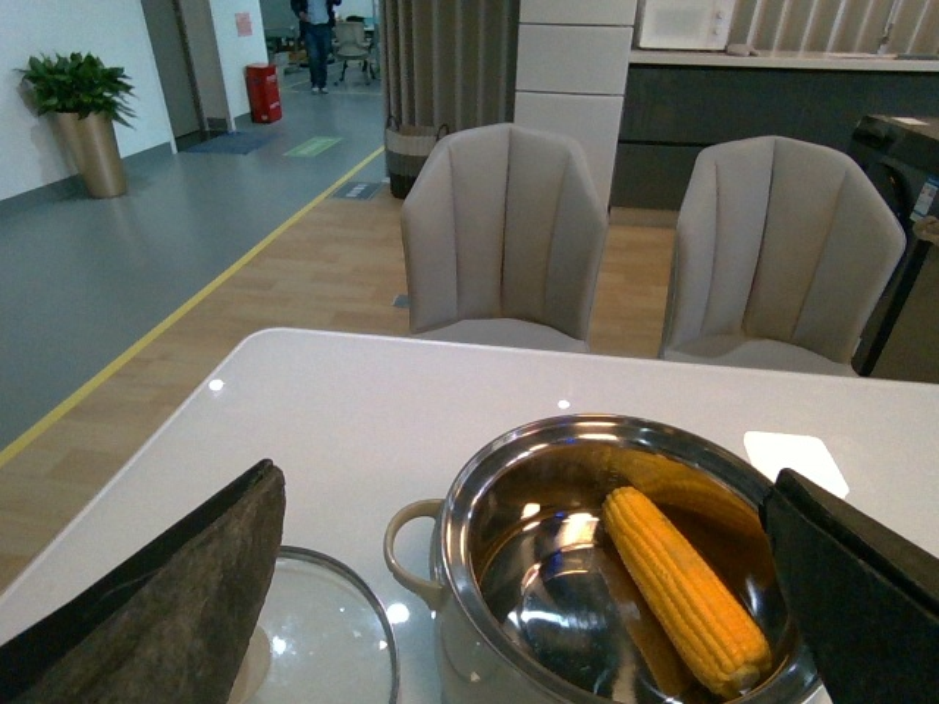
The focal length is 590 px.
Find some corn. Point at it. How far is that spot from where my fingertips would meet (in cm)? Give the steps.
Where the fingertips would meet: pixel (519, 485), depth ≈ 10.2 cm
Corn: pixel (719, 641), depth ≈ 34.4 cm
Forward = object depth - fingertip depth = 34.4 - 10.2 = 24.2 cm
Right of the fingertips ≈ 14.0 cm
Down from the fingertips ≈ 14.4 cm
Straight-line distance = sqrt(forward^2 + right^2 + down^2) = sqrt(24.2^2 + 14.0^2 + 14.4^2) = 31.4 cm
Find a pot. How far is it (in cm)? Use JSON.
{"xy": [543, 619], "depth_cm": 42.1}
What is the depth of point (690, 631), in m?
0.358
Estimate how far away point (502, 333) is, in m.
1.466
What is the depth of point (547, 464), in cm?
44.3
